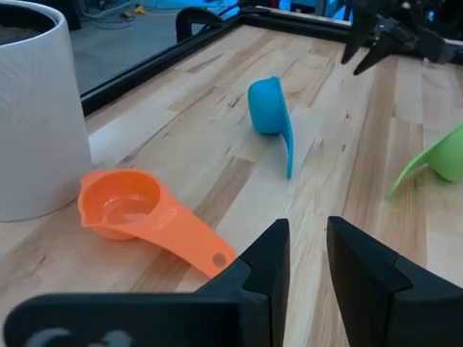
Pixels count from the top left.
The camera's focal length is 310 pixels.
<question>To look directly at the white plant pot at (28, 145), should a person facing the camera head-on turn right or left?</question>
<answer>right</answer>
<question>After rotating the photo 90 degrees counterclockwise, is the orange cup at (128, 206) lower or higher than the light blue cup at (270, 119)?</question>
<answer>lower</answer>
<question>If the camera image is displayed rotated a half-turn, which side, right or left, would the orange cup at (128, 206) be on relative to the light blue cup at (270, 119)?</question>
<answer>right</answer>
